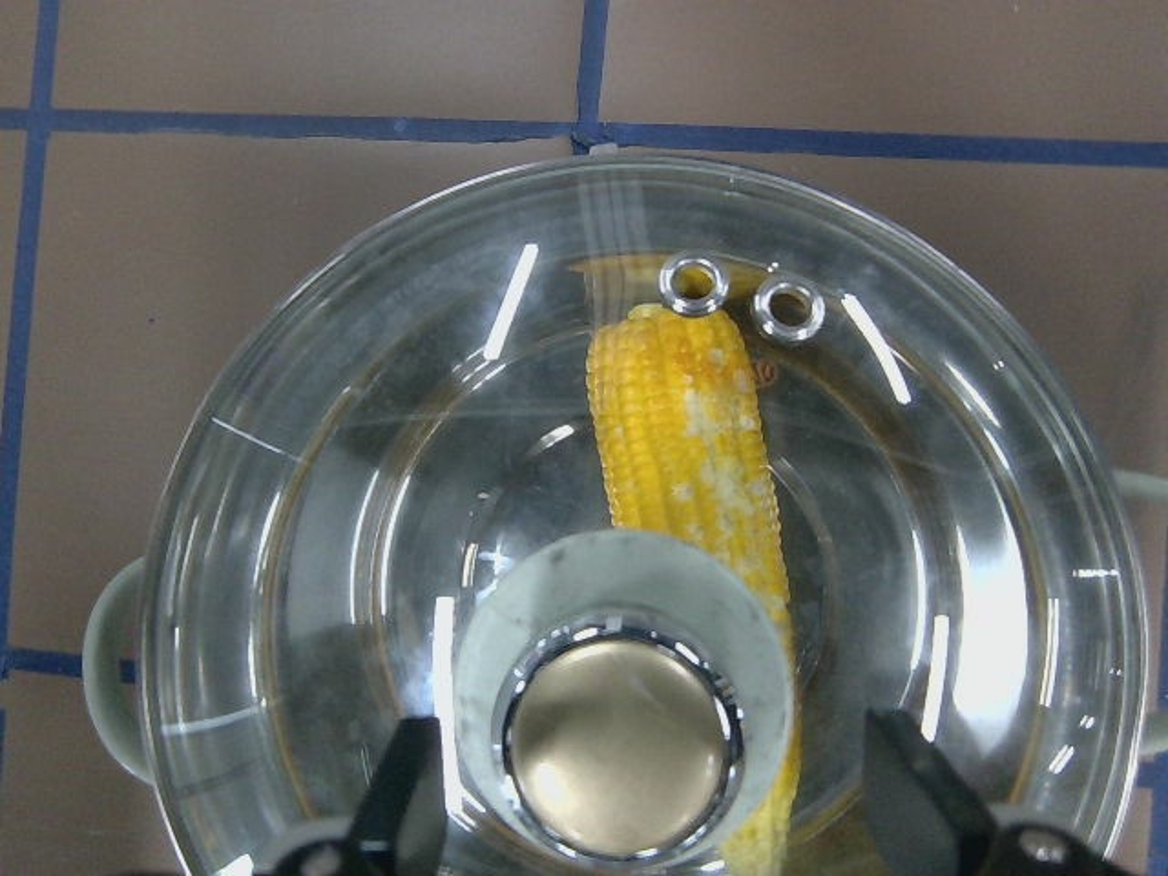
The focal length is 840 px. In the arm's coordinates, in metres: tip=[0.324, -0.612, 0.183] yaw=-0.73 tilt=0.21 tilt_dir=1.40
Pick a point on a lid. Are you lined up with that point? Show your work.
Lid: at (909, 601)
Spot straight below the gripper: (651, 749)
Error right in the picture ≈ 0.077 m
Error up in the picture ≈ 0.014 m
Picture right, in the arm's axes = (cos(yaw), sin(yaw)) = (cos(-0.73), sin(-0.73)) = (0.745, -0.667)
Picture up, in the arm's axes = (-sin(yaw), cos(yaw)) = (0.667, 0.745)
Move = error right · picture right + error up · picture up = 0.077 · (0.745, -0.667) + 0.014 · (0.667, 0.745) = (0.067, -0.041) m
Goal = tip + move = (0.324, -0.612) + (0.067, -0.041) = (0.391, -0.653) m
Length of the move = √(0.067² + (-0.041)²) = 0.079 m
Lined up (within 0.02 m)? 0.079 ≥ 0.02, so no
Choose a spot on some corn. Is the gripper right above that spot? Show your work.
Corn: at (670, 378)
Spot straight below the gripper: (651, 749)
Error right in the picture ≈ 0.004 m
Error up in the picture ≈ 0.083 m
Picture right, in the arm's axes = (cos(yaw), sin(yaw)) = (cos(-0.73), sin(-0.73)) = (0.745, -0.667)
Picture up, in the arm's axes = (-sin(yaw), cos(yaw)) = (0.667, 0.745)
Move = error right · picture right + error up · picture up = 0.004 · (0.745, -0.667) + 0.083 · (0.667, 0.745) = (0.058, 0.059) m
Goal = tip + move = (0.324, -0.612) + (0.058, 0.059) = (0.382, -0.553) m
Length of the move = √(0.058² + 0.059²) = 0.083 m
Lined up (within 0.02 m)? 0.083 ≥ 0.02, so no
